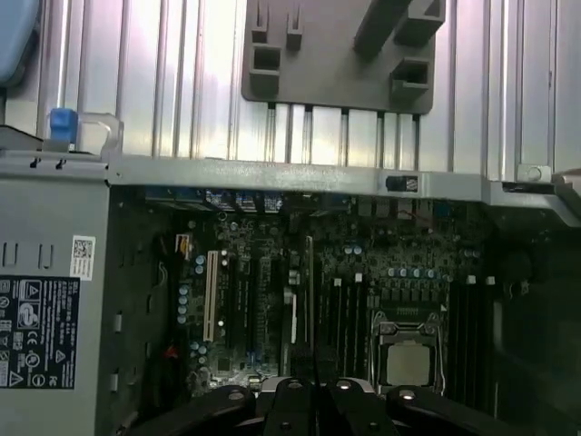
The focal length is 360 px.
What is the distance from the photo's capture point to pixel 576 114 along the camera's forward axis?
0.405 meters

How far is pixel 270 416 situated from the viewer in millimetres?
97

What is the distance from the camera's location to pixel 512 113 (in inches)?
15.79

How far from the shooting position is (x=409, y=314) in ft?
1.197

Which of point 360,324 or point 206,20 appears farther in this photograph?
point 206,20

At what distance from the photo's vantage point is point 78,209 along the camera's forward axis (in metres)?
0.207

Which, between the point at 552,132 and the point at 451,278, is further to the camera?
the point at 552,132

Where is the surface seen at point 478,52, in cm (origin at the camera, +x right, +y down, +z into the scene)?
(21.4, -19.3, 40.2)

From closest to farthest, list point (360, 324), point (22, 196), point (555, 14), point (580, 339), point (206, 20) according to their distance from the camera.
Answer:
point (22, 196) → point (580, 339) → point (360, 324) → point (206, 20) → point (555, 14)

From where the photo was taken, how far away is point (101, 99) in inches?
14.70

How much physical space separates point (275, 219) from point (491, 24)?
1.090 ft

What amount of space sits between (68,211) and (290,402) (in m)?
0.173

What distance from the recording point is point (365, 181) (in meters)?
0.215

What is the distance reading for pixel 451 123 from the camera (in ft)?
1.300

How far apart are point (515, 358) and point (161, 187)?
1.148 feet

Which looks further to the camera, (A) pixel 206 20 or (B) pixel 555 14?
(B) pixel 555 14

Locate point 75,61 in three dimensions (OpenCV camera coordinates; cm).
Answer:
(-22.4, -17.0, 37.3)

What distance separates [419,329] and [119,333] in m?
0.277

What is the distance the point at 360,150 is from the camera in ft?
1.275

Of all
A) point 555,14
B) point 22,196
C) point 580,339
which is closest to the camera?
point 22,196

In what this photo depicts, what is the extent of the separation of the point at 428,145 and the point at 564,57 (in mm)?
194

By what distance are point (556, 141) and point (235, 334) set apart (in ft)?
1.352

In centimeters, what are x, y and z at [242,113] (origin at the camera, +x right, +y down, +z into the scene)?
(-4.9, -11.6, 38.2)
